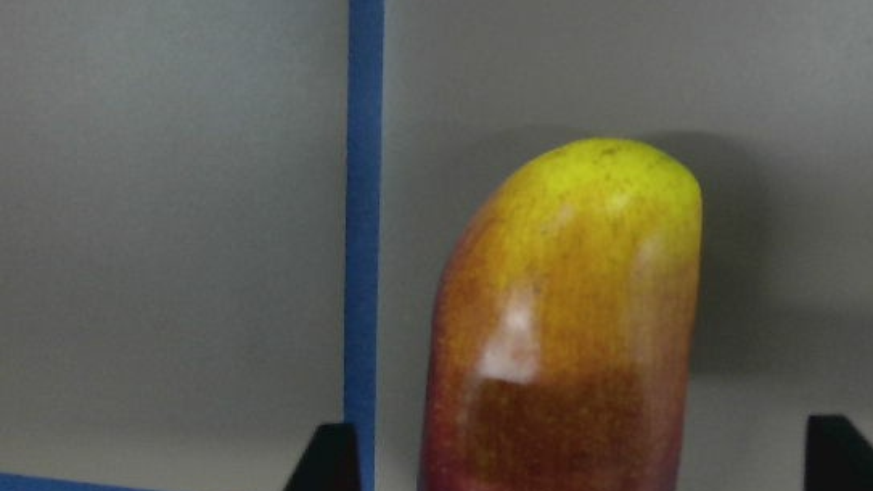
**How far are the gripper fingertips from the mango?**
2.8 centimetres

